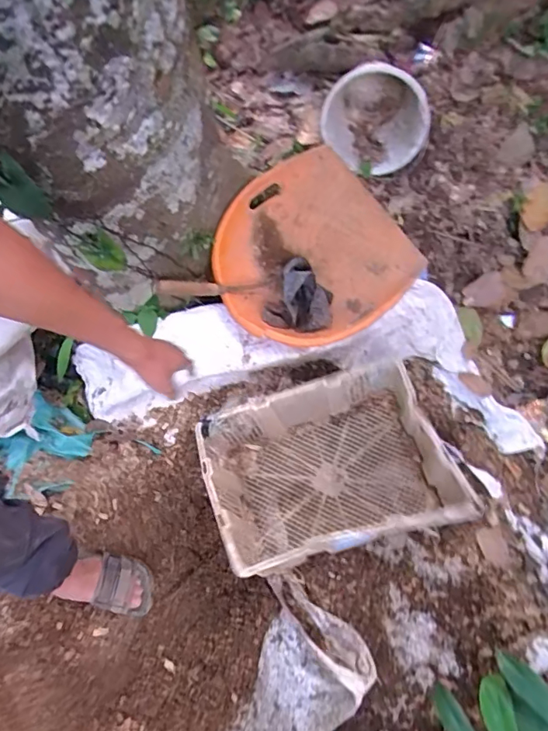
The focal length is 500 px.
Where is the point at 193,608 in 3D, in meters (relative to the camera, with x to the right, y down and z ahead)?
(-0.177, 0.537, 1.112)

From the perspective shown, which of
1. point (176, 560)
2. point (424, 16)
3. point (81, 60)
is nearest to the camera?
point (81, 60)

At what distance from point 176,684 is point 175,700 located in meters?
0.029

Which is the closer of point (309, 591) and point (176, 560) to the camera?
point (309, 591)

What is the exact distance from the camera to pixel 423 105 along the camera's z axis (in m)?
1.160

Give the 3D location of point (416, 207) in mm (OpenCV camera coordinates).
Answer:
(357, -396, 1264)

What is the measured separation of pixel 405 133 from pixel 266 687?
4.293 ft

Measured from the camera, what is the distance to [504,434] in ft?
3.787

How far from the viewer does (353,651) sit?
989 millimetres

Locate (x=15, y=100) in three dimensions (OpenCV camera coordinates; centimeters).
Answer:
(-34.1, -35.0, 66.5)

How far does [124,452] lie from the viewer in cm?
125.4

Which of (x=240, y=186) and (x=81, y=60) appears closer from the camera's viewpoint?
(x=81, y=60)

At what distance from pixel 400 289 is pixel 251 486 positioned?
1.859 ft

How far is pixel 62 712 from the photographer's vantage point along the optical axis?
1042 millimetres

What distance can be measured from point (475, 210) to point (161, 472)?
1.014 m

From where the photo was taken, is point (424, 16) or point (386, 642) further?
point (424, 16)

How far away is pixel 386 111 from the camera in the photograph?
50.77 inches

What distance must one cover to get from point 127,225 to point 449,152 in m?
0.833

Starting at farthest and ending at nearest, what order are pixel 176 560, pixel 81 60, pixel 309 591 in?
pixel 176 560 → pixel 309 591 → pixel 81 60

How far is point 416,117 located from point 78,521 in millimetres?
1282

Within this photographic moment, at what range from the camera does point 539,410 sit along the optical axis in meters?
1.163

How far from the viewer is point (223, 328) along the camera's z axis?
1.190 meters

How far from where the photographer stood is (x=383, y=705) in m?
0.997
